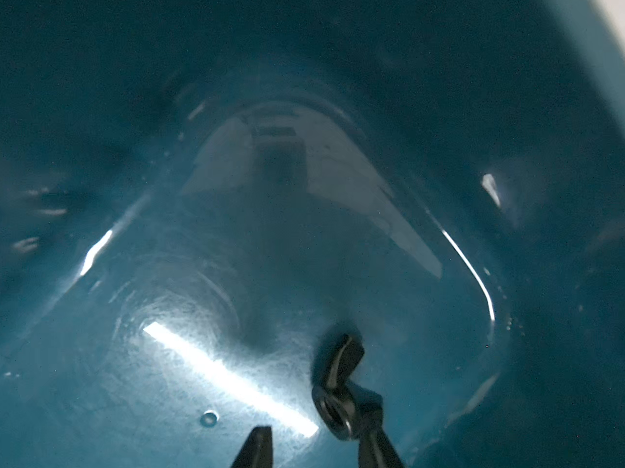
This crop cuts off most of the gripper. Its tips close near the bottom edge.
Which way is the dark wing nut near x=338, y=374 from the fingertips, left or right, and how far? No need to be exact.

8 mm right

Robot, how far forward along the tool axis is the dark wing nut near x=338, y=374 from your fingertips? No need to be exact.

approximately 25 mm

